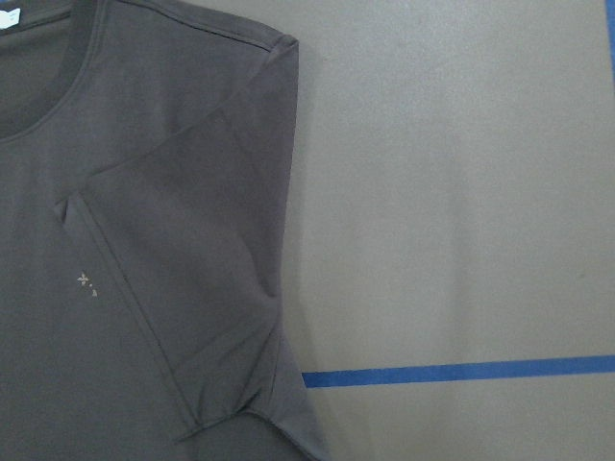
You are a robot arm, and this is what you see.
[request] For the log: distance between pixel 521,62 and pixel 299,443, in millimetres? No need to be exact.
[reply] 269
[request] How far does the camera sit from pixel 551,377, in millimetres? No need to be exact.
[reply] 261
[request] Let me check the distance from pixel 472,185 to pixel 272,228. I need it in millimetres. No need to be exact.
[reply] 126
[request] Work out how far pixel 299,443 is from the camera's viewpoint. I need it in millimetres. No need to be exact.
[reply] 271
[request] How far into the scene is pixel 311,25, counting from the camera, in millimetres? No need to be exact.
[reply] 287
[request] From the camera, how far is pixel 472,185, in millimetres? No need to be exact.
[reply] 271
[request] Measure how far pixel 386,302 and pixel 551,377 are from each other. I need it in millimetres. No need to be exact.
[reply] 105
